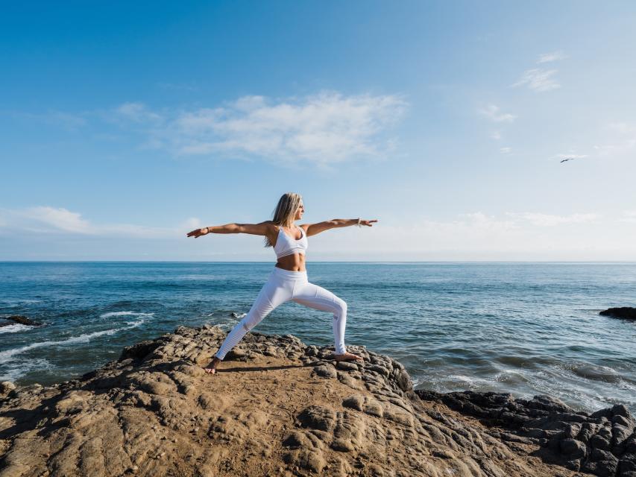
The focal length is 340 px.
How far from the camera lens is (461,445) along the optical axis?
4332 millimetres

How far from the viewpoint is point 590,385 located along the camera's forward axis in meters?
10.0

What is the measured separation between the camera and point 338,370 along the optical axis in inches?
232

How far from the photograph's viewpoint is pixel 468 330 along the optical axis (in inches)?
660

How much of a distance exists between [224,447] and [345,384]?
2303 millimetres

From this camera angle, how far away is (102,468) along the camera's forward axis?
10.2 ft

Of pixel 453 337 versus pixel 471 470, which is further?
pixel 453 337

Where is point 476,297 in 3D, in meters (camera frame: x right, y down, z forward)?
(15.25, 5.77, 32.90)

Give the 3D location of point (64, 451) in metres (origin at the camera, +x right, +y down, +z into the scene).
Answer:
(-2.54, 2.13, 3.31)

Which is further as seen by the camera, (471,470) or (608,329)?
(608,329)

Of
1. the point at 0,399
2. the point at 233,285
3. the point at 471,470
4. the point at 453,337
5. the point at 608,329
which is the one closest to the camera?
the point at 471,470

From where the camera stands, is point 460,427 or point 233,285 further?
point 233,285

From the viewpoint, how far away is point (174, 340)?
24.3 ft

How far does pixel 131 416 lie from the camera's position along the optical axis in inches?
156

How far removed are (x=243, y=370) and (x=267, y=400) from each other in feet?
4.26

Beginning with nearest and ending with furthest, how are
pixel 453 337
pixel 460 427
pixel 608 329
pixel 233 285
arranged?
1. pixel 460 427
2. pixel 453 337
3. pixel 608 329
4. pixel 233 285

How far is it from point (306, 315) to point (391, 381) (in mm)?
14387

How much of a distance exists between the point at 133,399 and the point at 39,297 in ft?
119

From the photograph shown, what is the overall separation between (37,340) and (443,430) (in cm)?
1770

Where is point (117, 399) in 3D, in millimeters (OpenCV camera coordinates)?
(-2641, 2124, 4373)

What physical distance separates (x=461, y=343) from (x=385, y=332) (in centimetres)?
334

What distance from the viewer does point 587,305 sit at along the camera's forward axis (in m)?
28.9

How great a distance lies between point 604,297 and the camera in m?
35.5
